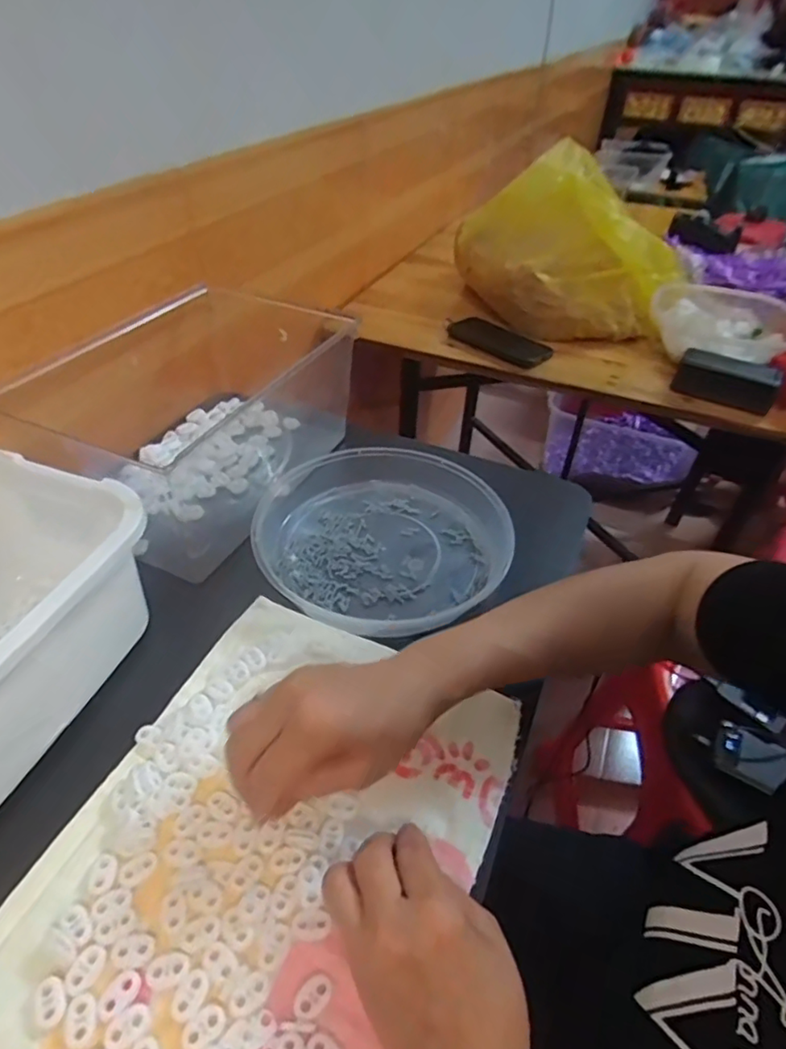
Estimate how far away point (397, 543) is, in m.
0.536
